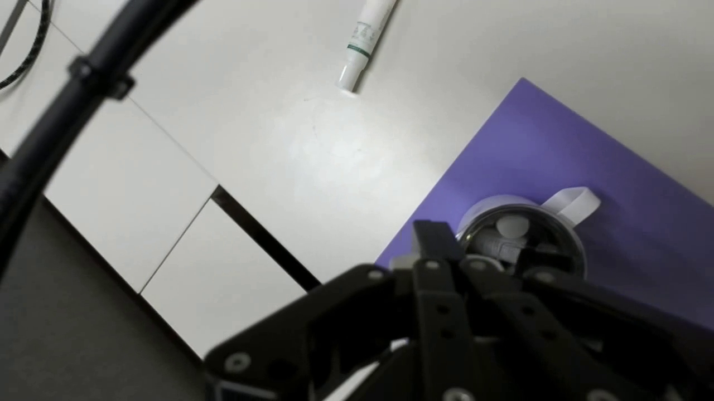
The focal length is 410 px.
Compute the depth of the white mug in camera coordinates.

11.0 in

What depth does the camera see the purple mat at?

13.4 in

